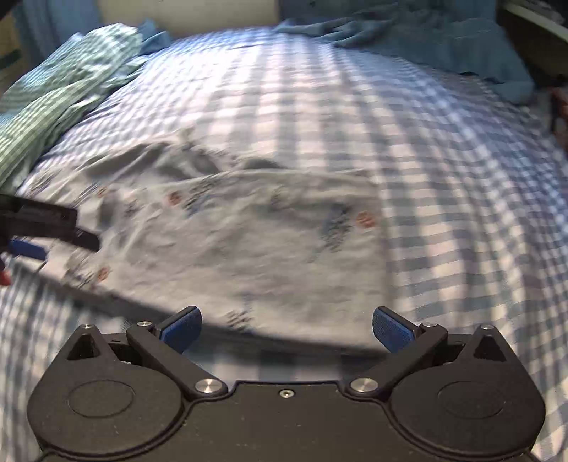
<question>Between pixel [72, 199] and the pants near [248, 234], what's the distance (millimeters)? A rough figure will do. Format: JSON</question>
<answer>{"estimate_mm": 272}</answer>
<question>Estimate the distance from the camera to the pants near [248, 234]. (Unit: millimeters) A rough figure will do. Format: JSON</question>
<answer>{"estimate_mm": 230}</answer>
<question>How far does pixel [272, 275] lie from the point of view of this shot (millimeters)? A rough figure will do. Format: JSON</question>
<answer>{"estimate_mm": 217}</answer>
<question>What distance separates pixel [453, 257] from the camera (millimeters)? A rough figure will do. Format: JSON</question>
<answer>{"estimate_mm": 219}</answer>
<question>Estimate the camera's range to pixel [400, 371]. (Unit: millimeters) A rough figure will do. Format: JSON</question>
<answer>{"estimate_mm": 61}</answer>
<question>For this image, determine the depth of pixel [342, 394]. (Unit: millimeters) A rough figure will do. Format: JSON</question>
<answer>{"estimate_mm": 55}</answer>
